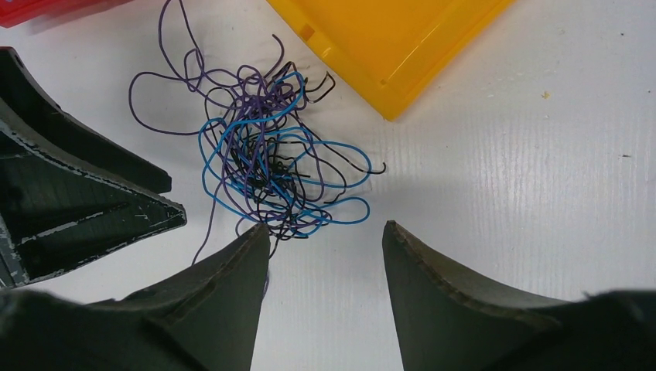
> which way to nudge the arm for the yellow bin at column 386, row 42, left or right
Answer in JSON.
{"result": "right"}
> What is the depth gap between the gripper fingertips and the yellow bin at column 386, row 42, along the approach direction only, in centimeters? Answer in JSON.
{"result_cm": 14.7}
